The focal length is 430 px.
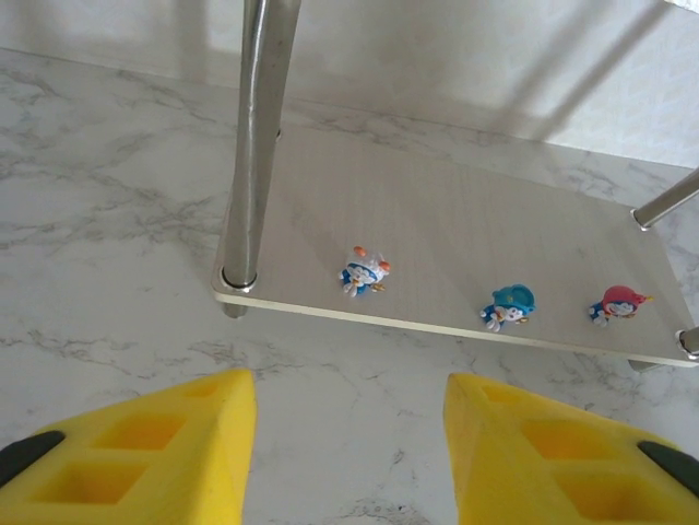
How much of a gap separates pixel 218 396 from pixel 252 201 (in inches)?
7.17

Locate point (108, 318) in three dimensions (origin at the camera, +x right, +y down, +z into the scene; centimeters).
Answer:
(-20.3, 4.9, 35.9)

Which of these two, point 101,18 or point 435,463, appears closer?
point 435,463

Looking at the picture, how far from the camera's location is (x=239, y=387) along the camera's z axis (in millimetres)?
82

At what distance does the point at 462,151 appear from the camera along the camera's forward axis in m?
0.592

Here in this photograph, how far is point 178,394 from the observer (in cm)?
7.8

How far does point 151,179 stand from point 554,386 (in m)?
0.472

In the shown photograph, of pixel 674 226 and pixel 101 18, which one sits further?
pixel 674 226

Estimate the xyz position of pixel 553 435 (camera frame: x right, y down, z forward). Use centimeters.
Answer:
(3.4, 2.9, 7.0)

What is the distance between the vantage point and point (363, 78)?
531 mm

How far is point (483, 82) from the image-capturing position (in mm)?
551

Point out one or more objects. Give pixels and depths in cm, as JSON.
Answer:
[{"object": "red-capped figurine", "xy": [622, 305], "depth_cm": 39.3}, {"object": "blue-capped figurine", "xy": [510, 307], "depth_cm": 35.3}, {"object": "marble counter", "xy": [110, 219], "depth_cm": 40.3}, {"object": "grey-blue figurine", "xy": [363, 272], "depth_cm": 33.1}, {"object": "silver leg", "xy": [257, 143], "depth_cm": 20.6}]

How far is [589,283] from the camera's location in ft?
1.458

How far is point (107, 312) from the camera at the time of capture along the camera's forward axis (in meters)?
0.361

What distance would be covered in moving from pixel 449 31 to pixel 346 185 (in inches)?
9.11

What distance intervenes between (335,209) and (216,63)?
252mm

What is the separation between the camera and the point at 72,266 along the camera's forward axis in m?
0.372

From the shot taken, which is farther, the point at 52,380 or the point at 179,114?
the point at 179,114
